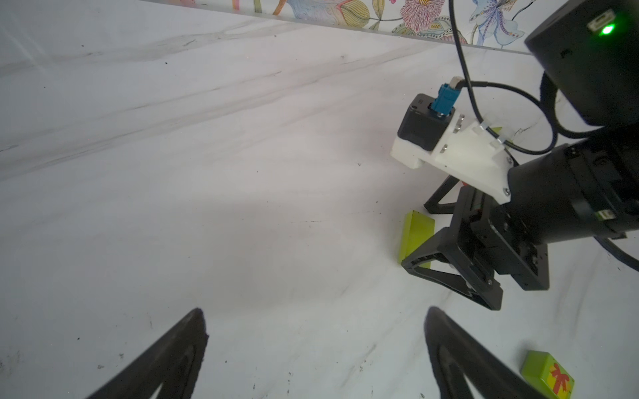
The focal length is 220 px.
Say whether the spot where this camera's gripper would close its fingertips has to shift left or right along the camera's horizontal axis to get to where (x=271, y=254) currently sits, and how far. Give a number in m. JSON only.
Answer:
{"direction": "left", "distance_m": 0.045}

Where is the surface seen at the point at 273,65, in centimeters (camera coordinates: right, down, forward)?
(-6.5, -18.4, 34.3)

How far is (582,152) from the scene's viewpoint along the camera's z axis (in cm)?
14.4

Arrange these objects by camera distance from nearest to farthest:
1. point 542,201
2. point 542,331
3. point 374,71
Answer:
point 542,201 → point 542,331 → point 374,71

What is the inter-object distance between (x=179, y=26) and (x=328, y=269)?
39.3cm

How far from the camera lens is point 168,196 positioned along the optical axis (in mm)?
231

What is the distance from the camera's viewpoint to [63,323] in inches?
6.88

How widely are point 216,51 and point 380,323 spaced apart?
15.54 inches

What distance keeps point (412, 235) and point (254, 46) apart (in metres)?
0.35

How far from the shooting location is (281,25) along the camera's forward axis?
388 millimetres

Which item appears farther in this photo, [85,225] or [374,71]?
[374,71]

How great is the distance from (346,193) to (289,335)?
152 millimetres

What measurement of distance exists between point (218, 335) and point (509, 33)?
803mm

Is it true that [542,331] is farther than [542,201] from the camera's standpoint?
Yes

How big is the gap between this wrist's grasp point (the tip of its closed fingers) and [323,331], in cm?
13.1

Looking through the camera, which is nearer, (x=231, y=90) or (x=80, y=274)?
(x=80, y=274)

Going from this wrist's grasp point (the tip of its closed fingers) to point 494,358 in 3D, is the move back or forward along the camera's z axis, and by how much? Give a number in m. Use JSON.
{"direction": "back", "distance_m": 0.027}

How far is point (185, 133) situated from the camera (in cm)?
26.5

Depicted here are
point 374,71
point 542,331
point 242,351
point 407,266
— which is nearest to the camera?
point 242,351

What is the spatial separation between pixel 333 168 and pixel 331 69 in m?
0.18

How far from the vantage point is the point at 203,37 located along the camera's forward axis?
33.8cm

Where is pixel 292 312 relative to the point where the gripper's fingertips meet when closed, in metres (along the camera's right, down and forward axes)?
(-0.022, 0.052, 0.114)

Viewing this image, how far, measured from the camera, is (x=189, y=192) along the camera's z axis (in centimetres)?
23.7

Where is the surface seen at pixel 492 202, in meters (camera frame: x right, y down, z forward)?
(0.134, 0.007, 0.171)

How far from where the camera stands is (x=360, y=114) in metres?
0.34

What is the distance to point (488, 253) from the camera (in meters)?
0.17

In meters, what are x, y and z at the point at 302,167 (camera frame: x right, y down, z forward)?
(-0.018, -0.031, 0.278)
